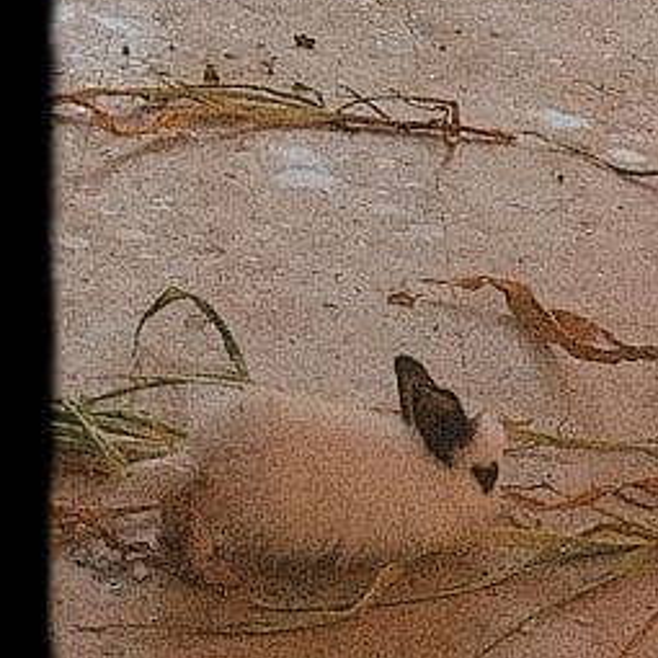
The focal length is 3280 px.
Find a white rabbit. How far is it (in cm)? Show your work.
Position in the image: (326, 481)
Edge pixels: (156, 501), (501, 455)
Size in pixels = √((501 − 156)² + (501 − 455)²) = 348 px
True size ≈ 23.4 cm
Depth = focal length × true size ÷ size in pixels = 3280 × 23.4 ÷ 348 = 220.6 cm
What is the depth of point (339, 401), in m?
2.223
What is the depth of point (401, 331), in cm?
228.4
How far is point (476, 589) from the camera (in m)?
2.137
